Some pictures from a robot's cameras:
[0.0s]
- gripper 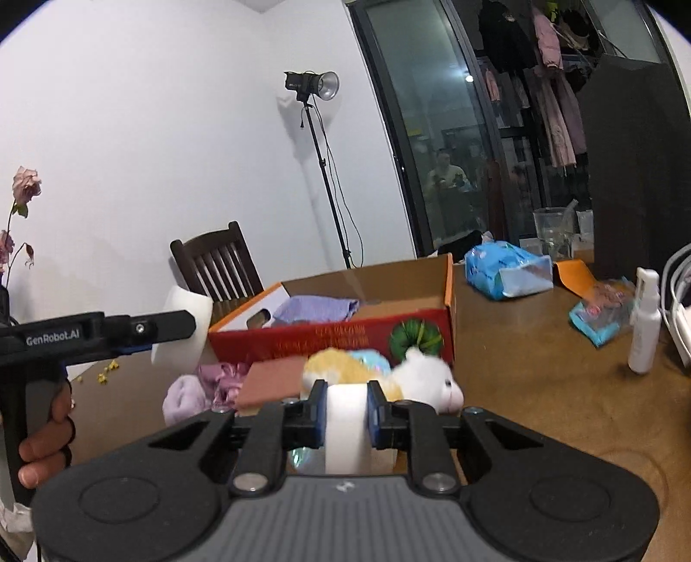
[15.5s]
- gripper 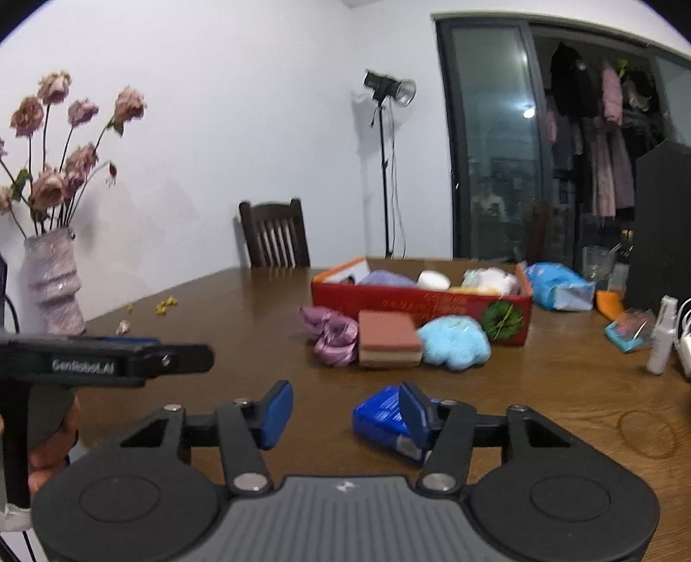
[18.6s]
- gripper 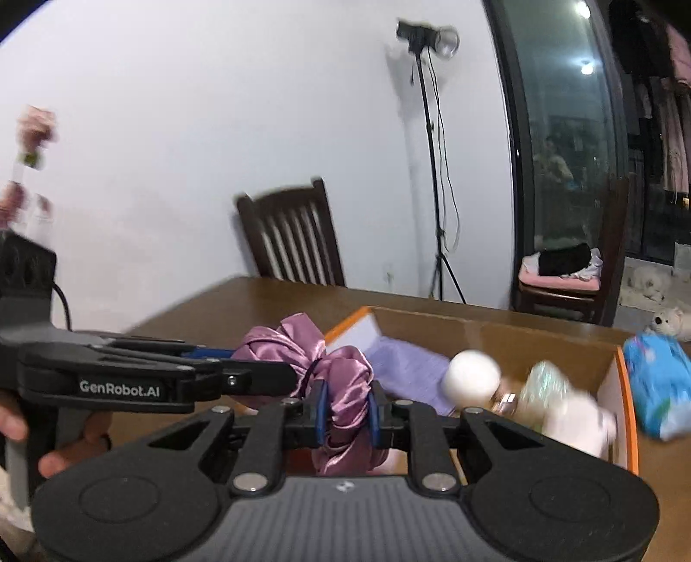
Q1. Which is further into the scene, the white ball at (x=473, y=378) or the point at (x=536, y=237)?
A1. The point at (x=536, y=237)

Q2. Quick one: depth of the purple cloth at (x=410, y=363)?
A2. ~357 mm

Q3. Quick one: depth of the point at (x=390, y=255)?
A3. ~1653 mm

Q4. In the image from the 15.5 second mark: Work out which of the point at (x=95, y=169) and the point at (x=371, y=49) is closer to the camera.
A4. The point at (x=95, y=169)

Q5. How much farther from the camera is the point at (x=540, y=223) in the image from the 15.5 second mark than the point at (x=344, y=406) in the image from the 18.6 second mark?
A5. 1264 mm

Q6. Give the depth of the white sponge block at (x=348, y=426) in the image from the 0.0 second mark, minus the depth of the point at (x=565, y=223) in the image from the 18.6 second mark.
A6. -1319 mm

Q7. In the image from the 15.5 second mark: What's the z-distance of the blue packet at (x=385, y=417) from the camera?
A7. ~237 mm

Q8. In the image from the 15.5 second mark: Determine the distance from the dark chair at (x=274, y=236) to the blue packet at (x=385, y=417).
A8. ~1097 mm

